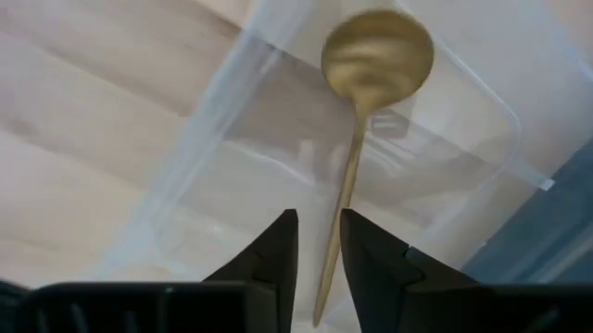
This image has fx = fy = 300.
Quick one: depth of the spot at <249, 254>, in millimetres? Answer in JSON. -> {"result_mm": 69}
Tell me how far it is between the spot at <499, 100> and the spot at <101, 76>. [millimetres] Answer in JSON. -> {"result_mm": 172}
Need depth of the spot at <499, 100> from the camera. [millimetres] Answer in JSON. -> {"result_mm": 129}
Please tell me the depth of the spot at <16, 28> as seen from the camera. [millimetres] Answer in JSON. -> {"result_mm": 119}
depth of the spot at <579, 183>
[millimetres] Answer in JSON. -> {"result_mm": 143}
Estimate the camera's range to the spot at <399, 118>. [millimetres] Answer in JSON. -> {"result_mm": 133}
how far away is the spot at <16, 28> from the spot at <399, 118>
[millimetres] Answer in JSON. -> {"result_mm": 162}
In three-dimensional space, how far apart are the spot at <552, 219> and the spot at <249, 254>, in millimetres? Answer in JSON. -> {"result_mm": 165}
